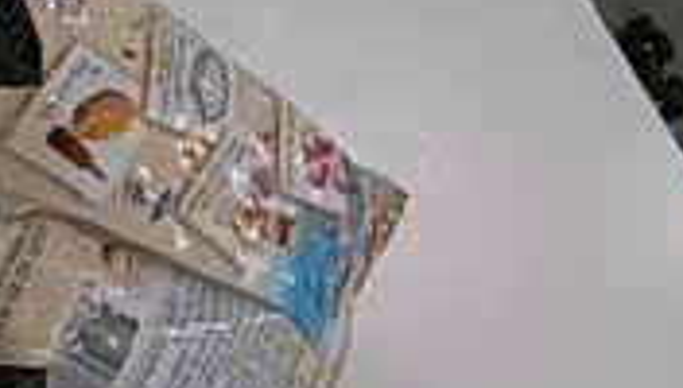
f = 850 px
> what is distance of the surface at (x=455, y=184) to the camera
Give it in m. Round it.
It's 0.44 m away.
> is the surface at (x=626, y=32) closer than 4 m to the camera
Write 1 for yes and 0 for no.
1
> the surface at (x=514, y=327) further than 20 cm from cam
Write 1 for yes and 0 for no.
1
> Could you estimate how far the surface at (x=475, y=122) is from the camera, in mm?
That's 456 mm.
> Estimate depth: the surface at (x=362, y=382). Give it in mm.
Roughly 375 mm from the viewpoint.
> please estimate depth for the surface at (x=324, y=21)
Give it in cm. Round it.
About 38 cm from the camera.
